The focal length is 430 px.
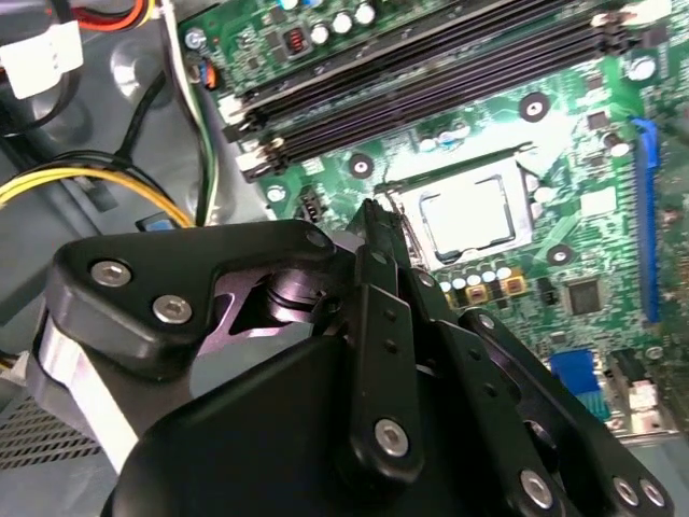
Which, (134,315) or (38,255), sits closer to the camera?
(134,315)

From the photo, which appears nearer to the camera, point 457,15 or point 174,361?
point 174,361

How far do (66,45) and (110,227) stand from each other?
0.481ft

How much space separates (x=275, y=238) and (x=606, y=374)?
8.94 inches

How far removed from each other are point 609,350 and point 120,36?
0.964 ft

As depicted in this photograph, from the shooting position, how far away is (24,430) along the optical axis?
0.486 ft

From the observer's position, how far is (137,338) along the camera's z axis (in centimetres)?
6.7

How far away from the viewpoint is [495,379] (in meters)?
0.088

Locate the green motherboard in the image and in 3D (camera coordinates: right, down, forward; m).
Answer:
(560, 120), at (0.089, -0.056, 0.174)

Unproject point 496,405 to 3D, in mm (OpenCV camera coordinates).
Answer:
(29, 28, 80)

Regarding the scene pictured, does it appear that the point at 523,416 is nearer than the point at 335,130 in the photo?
Yes

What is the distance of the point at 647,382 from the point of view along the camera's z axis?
0.704ft

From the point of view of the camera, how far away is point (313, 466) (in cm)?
6.1

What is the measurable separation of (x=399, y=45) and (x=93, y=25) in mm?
106

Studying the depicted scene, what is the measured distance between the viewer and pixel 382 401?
2.74 inches

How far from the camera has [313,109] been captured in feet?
0.601

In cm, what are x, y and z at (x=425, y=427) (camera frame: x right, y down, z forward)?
(1.5, 3.2, 7.8)

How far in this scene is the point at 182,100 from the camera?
183 mm
